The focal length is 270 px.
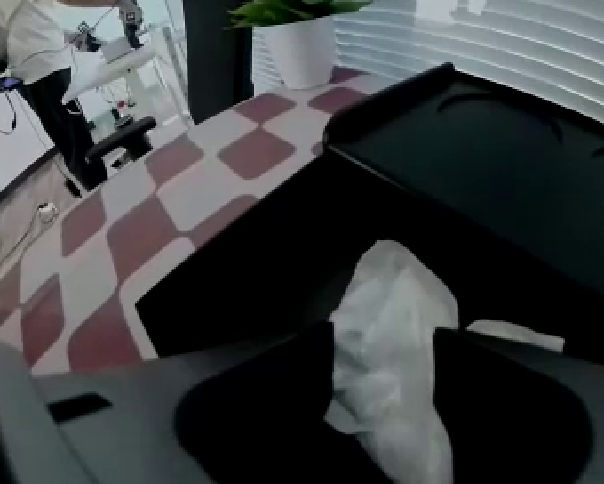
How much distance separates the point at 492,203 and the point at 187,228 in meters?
0.239

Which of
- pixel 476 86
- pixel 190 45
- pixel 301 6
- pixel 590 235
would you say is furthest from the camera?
pixel 190 45

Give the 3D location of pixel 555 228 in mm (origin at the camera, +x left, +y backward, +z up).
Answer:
(-110, -84, 2)

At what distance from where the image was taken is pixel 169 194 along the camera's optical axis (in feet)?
0.941

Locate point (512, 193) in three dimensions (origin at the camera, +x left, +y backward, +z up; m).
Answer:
(-0.100, -0.101, 0.022)

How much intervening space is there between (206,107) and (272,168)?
477 millimetres

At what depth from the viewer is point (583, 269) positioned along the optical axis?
0.230ft

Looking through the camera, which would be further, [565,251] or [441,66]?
[441,66]

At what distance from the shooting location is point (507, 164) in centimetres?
11.2

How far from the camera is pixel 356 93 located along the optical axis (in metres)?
0.340

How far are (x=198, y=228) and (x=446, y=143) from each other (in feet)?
0.692

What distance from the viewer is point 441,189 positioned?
0.115 metres

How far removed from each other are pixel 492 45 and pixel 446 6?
8.7cm

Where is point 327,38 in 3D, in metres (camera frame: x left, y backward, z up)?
(-0.018, -0.316, 0.282)

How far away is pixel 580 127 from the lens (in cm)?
10.6

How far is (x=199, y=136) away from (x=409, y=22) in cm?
34.9

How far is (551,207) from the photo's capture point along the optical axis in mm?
90

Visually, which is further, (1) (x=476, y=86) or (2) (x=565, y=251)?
(1) (x=476, y=86)

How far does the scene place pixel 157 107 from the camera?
158.1 centimetres

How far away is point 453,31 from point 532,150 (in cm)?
28.6

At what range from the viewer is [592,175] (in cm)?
8.8

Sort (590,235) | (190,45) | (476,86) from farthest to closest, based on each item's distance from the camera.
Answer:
(190,45) → (476,86) → (590,235)
